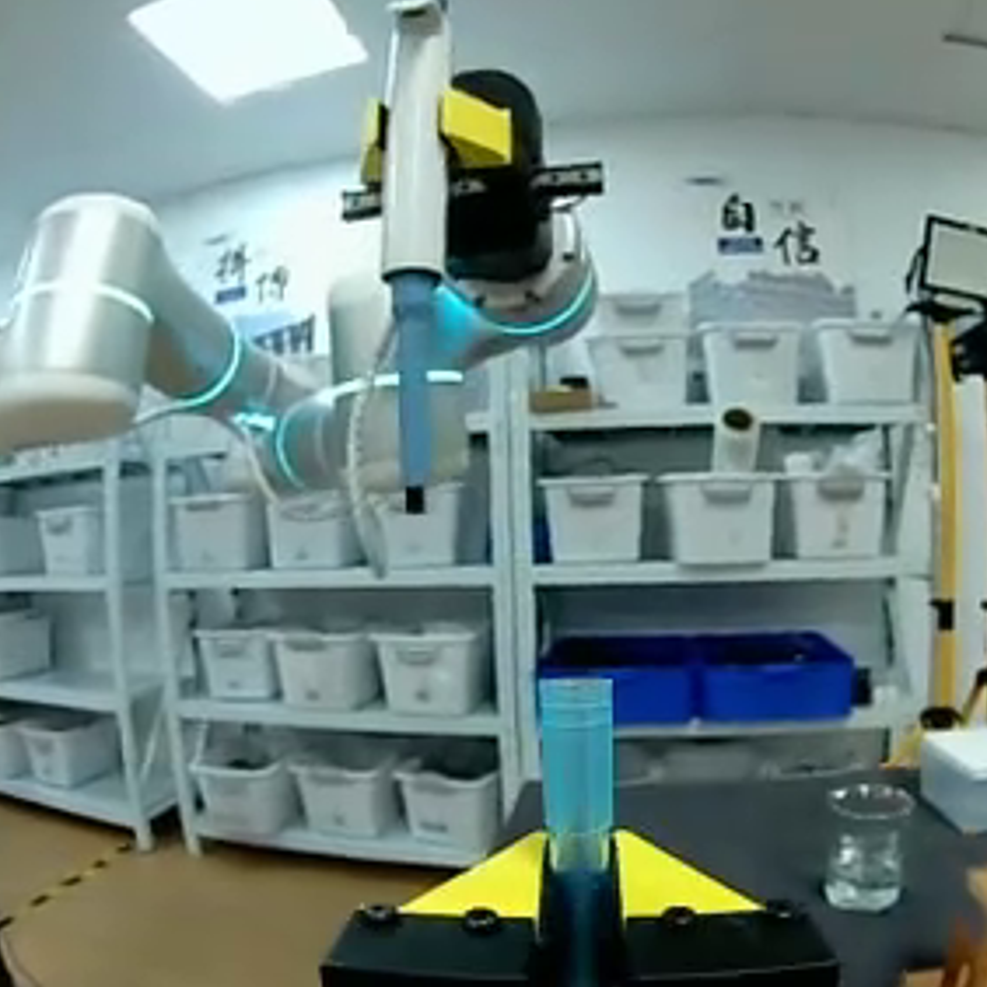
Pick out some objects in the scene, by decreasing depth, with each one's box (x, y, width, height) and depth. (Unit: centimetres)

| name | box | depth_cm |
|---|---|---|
| white storage bin | [21, 714, 98, 74] | 230.5 |
| white storage bin | [192, 626, 88, 74] | 216.9 |
| white storage bin | [172, 494, 94, 76] | 210.9 |
| white storage bin | [266, 494, 94, 76] | 210.7 |
| white storage bin | [287, 760, 112, 80] | 208.9 |
| white storage bin | [399, 766, 101, 92] | 207.1 |
| white storage bin | [273, 630, 109, 80] | 206.7 |
| white storage bin | [192, 760, 106, 76] | 206.7 |
| white storage bin | [584, 332, 106, 78] | 202.4 |
| white storage bin | [374, 623, 120, 95] | 201.3 |
| white storage bin | [539, 476, 109, 88] | 199.2 |
| white storage bin | [700, 326, 102, 84] | 194.2 |
| blue storage bin | [539, 637, 157, 91] | 192.0 |
| white storage bin | [784, 472, 105, 88] | 188.6 |
| blue storage bin | [696, 634, 162, 87] | 187.7 |
| white storage bin | [816, 318, 101, 84] | 186.5 |
| white storage bin | [658, 472, 122, 95] | 186.2 |

